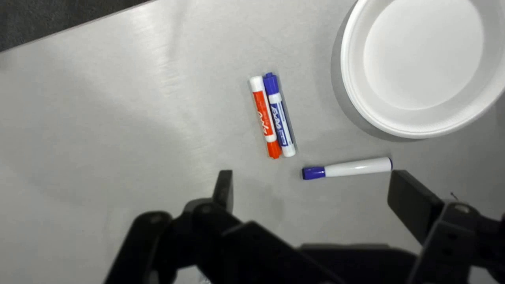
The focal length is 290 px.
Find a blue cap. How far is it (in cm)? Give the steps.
Pixel: (314, 173)
Endpoints: (302, 174), (324, 171)
Size in the image = √((324 − 302)² + (174 − 171)²) = 22 px
Physical size ≈ 3.2 cm
Distance = focal length × physical size / size in the image = 290 × 3.2 / 22 = 42.2 cm
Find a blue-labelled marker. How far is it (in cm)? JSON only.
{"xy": [281, 122], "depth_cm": 39.6}
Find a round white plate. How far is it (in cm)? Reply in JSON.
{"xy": [424, 55], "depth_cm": 38.0}
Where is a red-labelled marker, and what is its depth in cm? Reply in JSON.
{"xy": [262, 112], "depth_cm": 39.3}
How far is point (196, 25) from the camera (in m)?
0.373
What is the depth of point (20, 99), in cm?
40.9
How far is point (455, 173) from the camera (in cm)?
44.1
